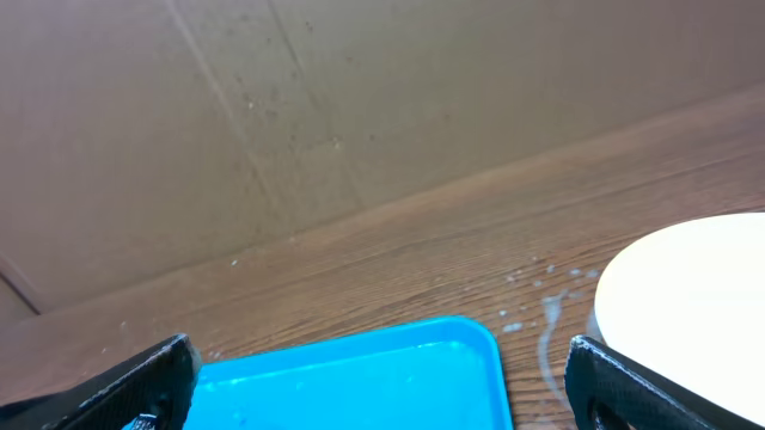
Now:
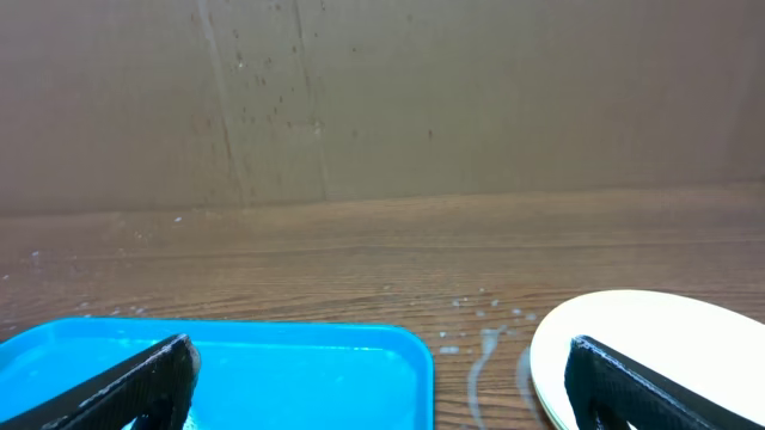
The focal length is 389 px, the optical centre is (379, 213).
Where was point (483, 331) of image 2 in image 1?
[544, 300]
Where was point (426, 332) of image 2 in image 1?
[485, 315]
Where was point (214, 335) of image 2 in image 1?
[286, 362]
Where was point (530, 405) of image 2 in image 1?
hidden
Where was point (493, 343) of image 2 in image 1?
[556, 310]
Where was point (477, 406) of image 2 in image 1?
[552, 379]
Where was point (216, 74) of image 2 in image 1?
[232, 120]
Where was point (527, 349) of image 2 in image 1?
[593, 309]
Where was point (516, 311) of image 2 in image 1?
[575, 271]
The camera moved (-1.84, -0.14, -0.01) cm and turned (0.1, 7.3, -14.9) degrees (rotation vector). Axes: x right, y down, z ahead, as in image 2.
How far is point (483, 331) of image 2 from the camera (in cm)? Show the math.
Match in image 1: (544, 300)
Lens distortion: small
With the camera's turn undone = (544, 300) rotated by (-0.1, -7.3, 14.9) degrees = (462, 329)
Disparity in x = 462 - 483 = -21 px
Pixels from centre = 462 - 379 = 83 px
Depth = (focal length * move right - pixels from centre * move ahead) / disparity = (389 * (-1.84) - 83 * (-0.01)) / (-21) = (-715.76 - (-0.83)) / (-21) = -714.93 / (-21) = 34.0 cm
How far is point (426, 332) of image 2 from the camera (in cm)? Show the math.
Match in image 1: (485, 315)
Lens distortion: small
With the camera's turn undone = (485, 315) rotated by (-0.1, -7.3, 14.9) degrees = (405, 331)
Disparity in x = 405 - 426 = -21 px
Pixels from centre = 405 - 379 = 26 px
Depth = (focal length * move right - pixels from centre * move ahead) / disparity = (389 * (-1.84) - 26 * (-0.01)) / (-21) = (-715.76 - (-0.26)) / (-21) = -715.5 / (-21) = 34.1 cm
